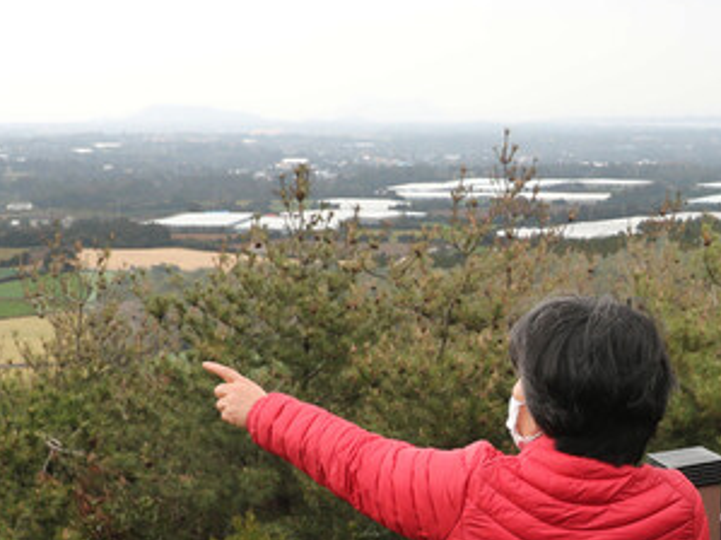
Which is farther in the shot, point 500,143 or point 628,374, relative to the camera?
point 500,143

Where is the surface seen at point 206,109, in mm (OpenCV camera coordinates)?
(-8149, -8655, 67918)

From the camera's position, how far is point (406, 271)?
10076mm

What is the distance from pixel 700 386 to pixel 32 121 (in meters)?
62.1

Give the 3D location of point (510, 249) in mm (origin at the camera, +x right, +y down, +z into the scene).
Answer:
(1419, -200, 10873)

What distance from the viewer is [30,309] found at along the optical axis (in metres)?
12.5

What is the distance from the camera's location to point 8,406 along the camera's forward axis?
31.6 feet

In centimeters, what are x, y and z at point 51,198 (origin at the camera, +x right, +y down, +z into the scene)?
(-460, -101, 1910)

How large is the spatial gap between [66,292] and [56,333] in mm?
835

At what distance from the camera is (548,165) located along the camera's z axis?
1337 centimetres

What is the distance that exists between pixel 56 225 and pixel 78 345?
3359 mm

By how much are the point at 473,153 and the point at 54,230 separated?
16.3ft

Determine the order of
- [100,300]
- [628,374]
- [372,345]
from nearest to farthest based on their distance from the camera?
1. [628,374]
2. [372,345]
3. [100,300]

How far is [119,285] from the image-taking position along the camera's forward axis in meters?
11.3

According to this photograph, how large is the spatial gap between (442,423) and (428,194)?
167 inches

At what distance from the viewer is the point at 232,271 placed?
929 centimetres

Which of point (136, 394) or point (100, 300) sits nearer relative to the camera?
point (136, 394)

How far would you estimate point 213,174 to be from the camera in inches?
834

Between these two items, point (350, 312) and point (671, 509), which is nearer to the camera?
point (671, 509)

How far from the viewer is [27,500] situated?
8.25 meters

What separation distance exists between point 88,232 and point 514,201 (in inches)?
199

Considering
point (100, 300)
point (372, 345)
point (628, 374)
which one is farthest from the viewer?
point (100, 300)

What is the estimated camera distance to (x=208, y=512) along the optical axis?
28.9 ft
